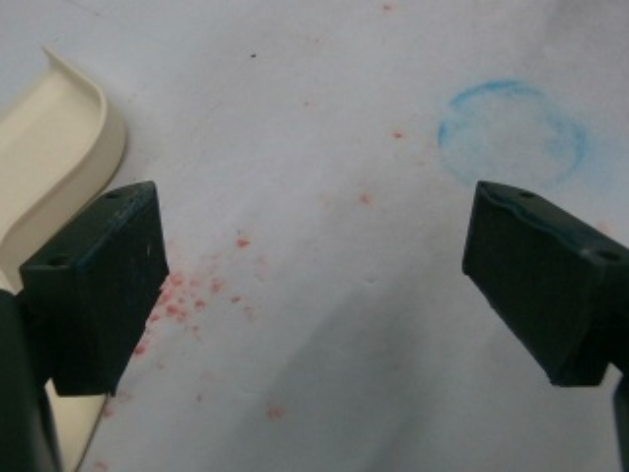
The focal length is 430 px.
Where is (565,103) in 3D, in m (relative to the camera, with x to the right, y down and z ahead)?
(0.085, -0.045, 0.148)

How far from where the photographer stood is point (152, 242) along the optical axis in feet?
0.323

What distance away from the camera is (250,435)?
0.399 ft

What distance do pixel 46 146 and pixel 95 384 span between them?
0.168 m

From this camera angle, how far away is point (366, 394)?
12.0cm

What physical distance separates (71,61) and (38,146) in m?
0.060

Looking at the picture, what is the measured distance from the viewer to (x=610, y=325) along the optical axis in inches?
2.92

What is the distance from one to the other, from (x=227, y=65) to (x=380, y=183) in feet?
0.326

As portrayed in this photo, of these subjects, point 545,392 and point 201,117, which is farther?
point 201,117

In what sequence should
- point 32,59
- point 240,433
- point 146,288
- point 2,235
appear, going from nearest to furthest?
point 146,288
point 240,433
point 2,235
point 32,59

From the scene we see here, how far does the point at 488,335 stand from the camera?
0.397 ft

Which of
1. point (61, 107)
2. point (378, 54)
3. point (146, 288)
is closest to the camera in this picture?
point (146, 288)

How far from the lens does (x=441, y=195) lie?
0.469 feet

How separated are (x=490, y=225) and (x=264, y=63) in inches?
5.38

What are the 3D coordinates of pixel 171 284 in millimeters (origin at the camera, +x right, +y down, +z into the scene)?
(-51, 17, 150)

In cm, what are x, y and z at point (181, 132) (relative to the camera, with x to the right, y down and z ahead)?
(-5.8, -4.5, 18.3)

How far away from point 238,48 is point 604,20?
0.484ft

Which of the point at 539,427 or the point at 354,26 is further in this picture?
the point at 354,26

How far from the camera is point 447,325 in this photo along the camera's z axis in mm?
124

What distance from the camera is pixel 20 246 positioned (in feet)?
0.509

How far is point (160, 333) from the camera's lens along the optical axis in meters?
0.142

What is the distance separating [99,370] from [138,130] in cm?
14.3

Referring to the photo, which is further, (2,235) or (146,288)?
(2,235)
